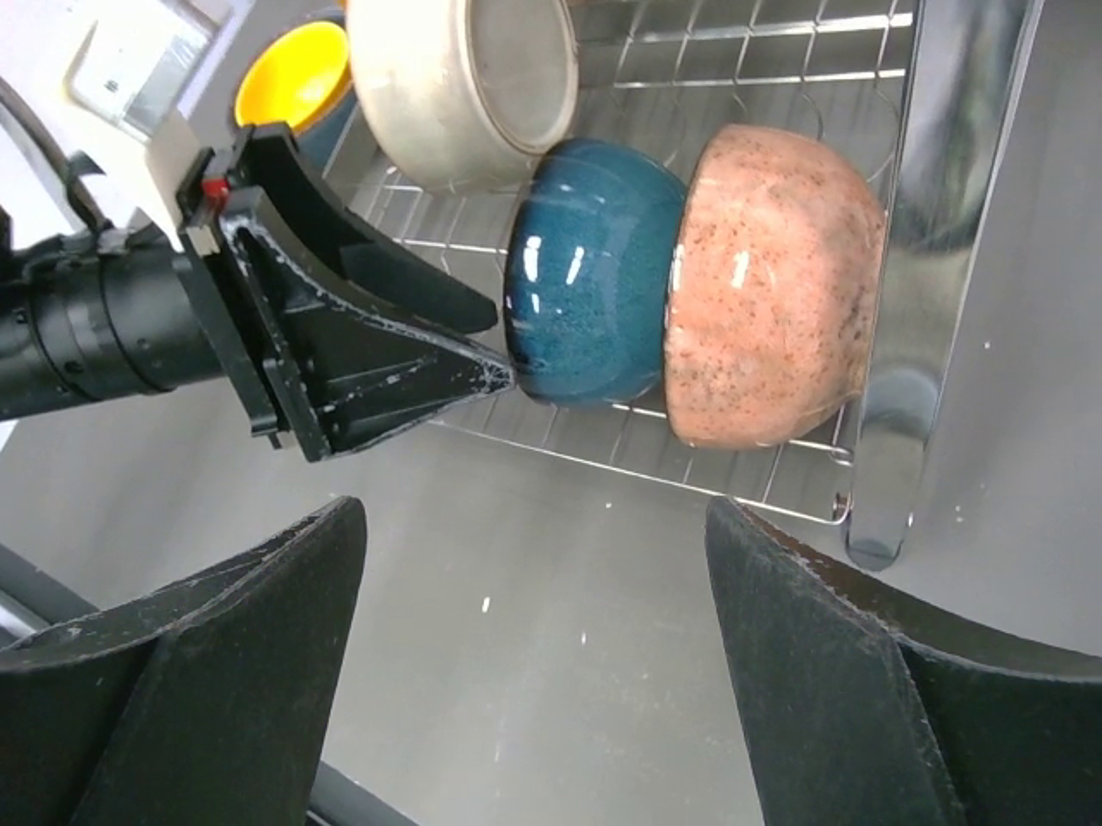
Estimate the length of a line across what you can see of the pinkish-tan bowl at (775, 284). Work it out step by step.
Real span ≈ 11.2 cm
Opposite edges: (755, 446), (792, 133)
Span in the image = √((792 - 755)² + (446 - 133)²) = 315 px
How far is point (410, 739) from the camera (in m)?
0.371
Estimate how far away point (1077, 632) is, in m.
0.276
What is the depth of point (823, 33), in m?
0.429
